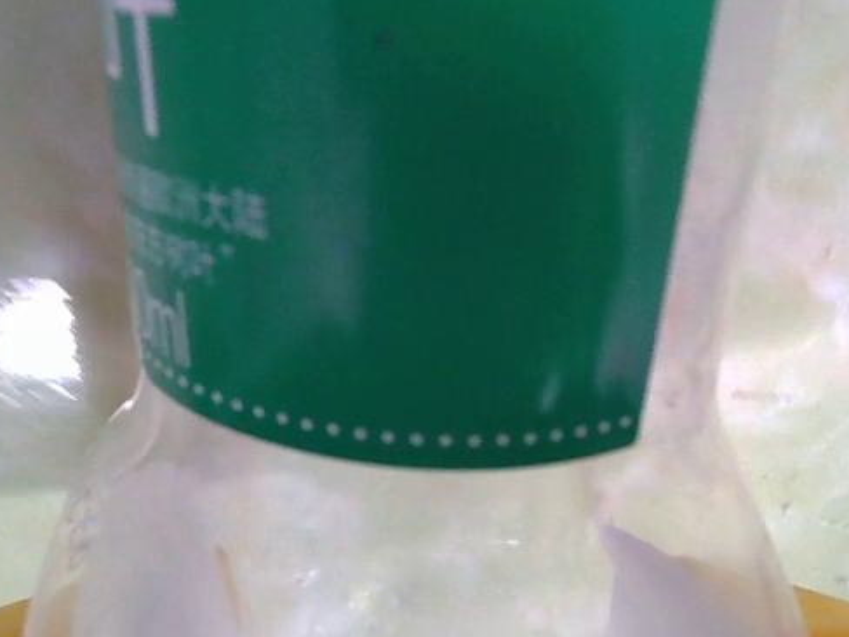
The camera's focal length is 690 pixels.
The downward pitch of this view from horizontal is 61 degrees.
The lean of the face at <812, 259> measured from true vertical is 90 degrees.
